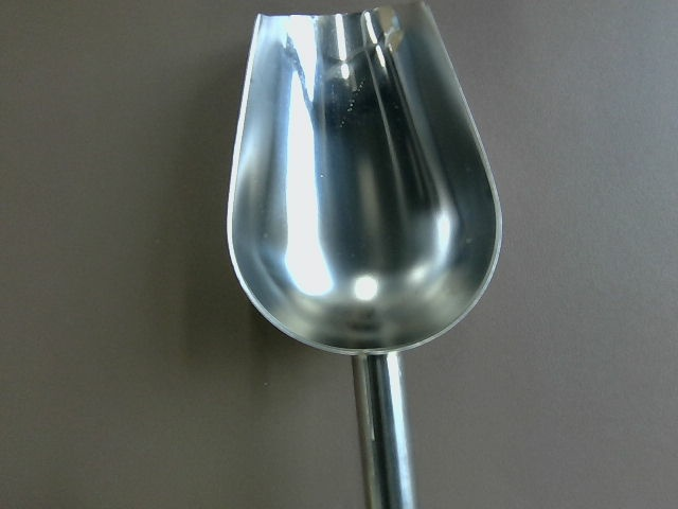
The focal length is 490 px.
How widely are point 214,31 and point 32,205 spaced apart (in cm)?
11.1

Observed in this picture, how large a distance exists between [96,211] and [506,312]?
18.3 centimetres

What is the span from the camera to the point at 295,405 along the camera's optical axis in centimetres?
21.0

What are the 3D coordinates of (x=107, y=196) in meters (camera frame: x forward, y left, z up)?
(0.215, 0.102, 0.025)

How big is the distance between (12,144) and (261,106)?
0.399 ft

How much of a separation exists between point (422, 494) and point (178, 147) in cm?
18.3

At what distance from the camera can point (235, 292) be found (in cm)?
21.3

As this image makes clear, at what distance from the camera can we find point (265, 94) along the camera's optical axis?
0.600ft

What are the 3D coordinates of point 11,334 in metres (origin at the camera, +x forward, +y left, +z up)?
(0.214, 0.144, -0.036)

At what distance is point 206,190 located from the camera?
0.214 metres

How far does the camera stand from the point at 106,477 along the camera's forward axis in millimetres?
211

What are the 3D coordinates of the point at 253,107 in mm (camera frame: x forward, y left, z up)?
(180, 32, 53)

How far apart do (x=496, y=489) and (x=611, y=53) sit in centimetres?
19.4

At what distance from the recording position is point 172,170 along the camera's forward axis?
21.5 centimetres

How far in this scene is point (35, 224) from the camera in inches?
8.48

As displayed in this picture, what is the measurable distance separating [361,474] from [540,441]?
0.077 meters

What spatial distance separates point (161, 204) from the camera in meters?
0.215

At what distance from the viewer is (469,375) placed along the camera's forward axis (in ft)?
0.686
